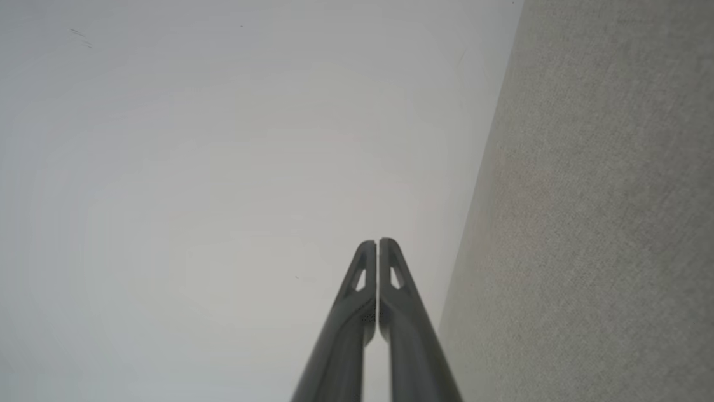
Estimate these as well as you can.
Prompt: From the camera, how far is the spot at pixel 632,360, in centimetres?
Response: Roughly 15.4 cm.

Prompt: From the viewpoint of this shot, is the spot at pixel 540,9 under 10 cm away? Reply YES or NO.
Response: NO.

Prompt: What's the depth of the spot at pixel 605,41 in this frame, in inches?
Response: Looks like 7.0 in.

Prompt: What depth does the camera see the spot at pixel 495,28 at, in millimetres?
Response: Depth: 476 mm.

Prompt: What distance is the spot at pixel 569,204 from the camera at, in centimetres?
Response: It's 20.7 cm away.

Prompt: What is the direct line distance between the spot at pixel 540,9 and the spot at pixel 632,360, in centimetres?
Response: Around 27.7 cm.

